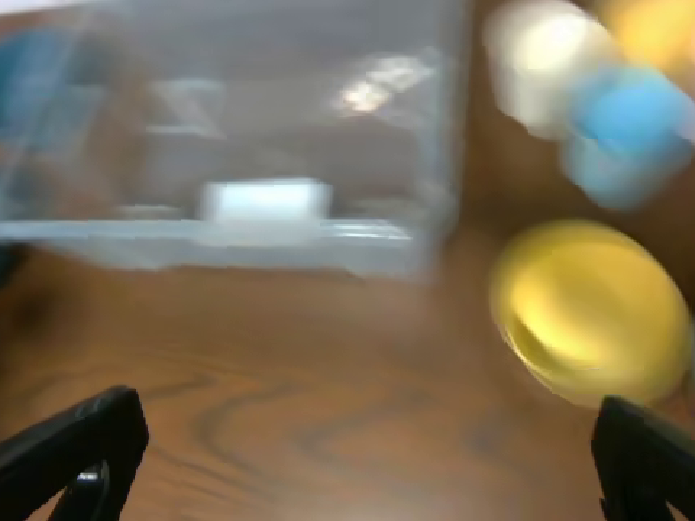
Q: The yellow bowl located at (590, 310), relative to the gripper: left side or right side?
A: right
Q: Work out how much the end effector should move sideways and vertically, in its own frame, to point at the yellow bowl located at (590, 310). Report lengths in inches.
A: right: 6.9 inches and down: 4.5 inches
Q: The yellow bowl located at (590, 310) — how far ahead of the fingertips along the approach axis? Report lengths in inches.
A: roughly 9.5 inches
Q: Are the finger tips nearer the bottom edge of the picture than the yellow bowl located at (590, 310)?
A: yes
